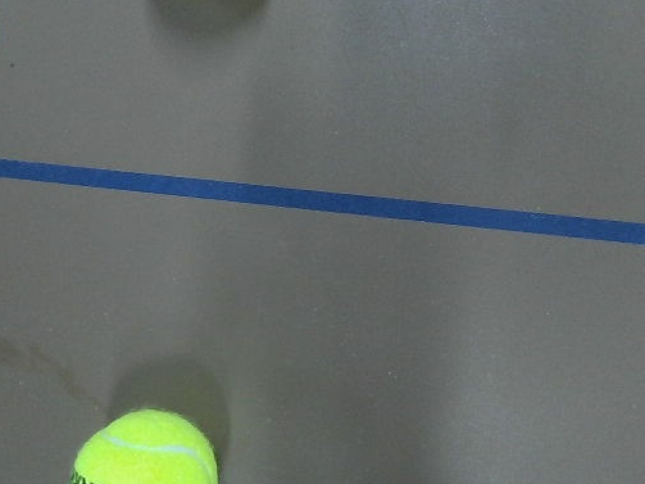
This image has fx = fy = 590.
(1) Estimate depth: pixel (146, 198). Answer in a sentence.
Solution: Pixel (146, 198) lies at roughly 32.1 cm from the camera.
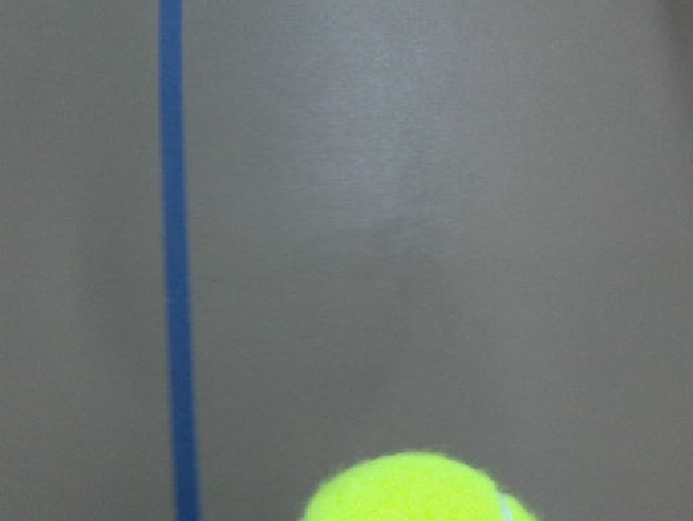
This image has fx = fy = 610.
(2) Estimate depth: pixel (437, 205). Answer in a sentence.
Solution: Pixel (437, 205) lies at roughly 27.1 cm from the camera.
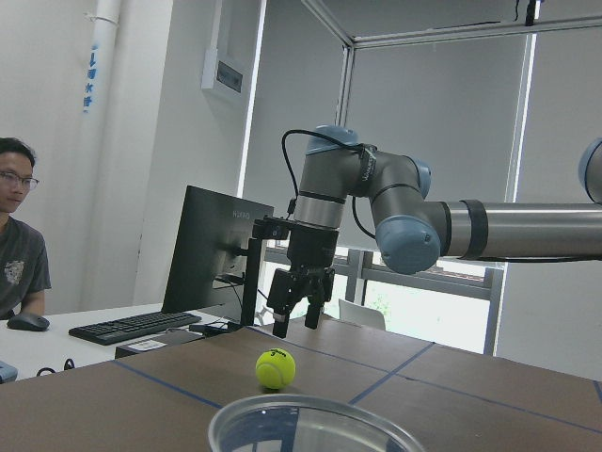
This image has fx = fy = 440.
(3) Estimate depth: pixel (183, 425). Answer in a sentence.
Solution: Pixel (183, 425) lies at roughly 58.2 cm from the camera.
